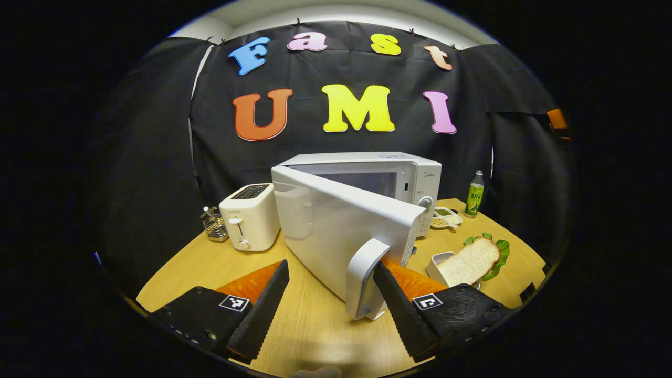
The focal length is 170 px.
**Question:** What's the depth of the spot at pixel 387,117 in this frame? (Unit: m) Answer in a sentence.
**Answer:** From the viewpoint of this photo, the spot at pixel 387,117 is 0.715 metres away.

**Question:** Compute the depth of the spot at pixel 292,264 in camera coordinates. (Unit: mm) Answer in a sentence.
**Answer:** In camera coordinates, the spot at pixel 292,264 has a depth of 355 millimetres.

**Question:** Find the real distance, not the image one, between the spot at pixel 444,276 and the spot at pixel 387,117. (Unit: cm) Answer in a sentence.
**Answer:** distance from the spot at pixel 444,276 to the spot at pixel 387,117 is roughly 76.9 centimetres

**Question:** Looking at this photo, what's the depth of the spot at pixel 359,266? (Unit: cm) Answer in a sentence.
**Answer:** The camera is separated from the spot at pixel 359,266 by 13.1 centimetres.

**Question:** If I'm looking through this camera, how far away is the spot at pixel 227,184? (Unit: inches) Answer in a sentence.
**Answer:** The depth of the spot at pixel 227,184 is 28.0 inches.

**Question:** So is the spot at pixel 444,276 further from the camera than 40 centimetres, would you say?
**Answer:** no

